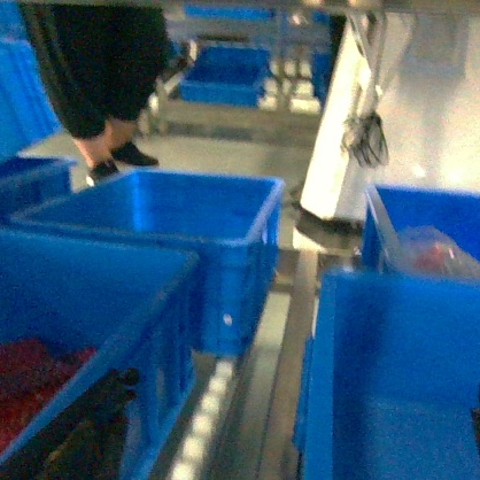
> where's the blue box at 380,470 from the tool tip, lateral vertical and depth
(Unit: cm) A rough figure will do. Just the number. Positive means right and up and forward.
(11, -31, 22)
